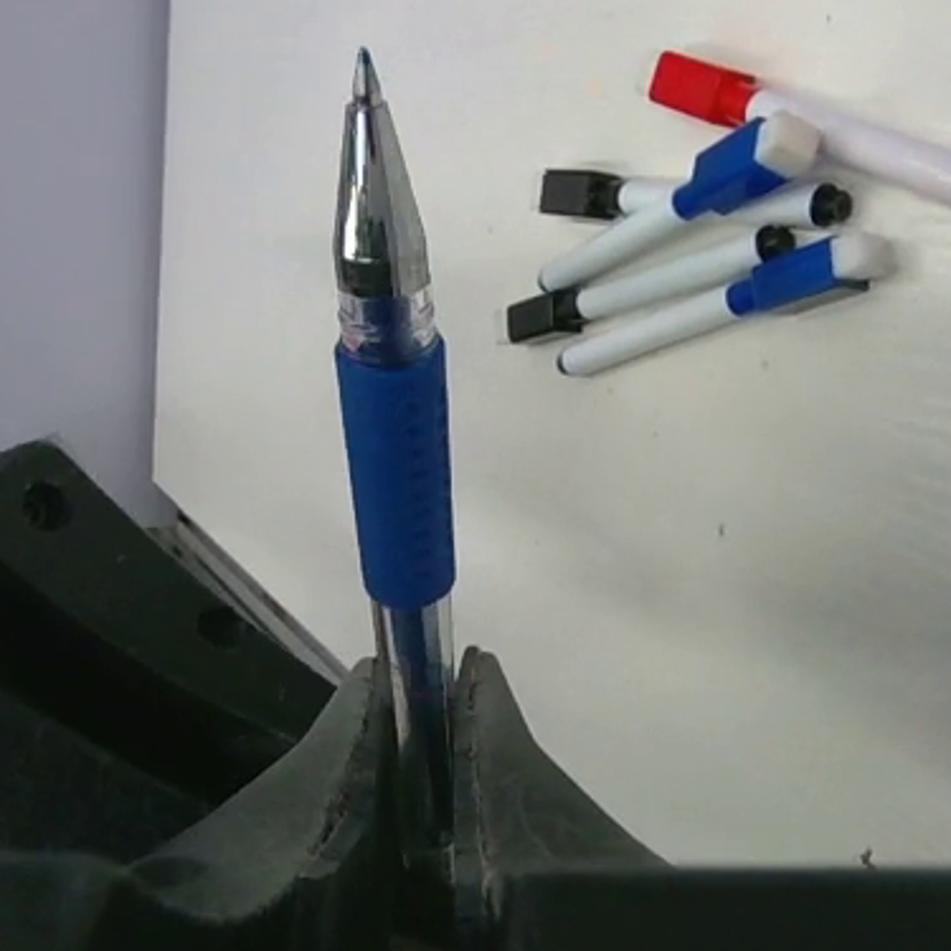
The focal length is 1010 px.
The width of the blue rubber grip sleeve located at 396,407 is 1 centimeter.
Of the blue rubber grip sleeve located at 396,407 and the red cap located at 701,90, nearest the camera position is the blue rubber grip sleeve.
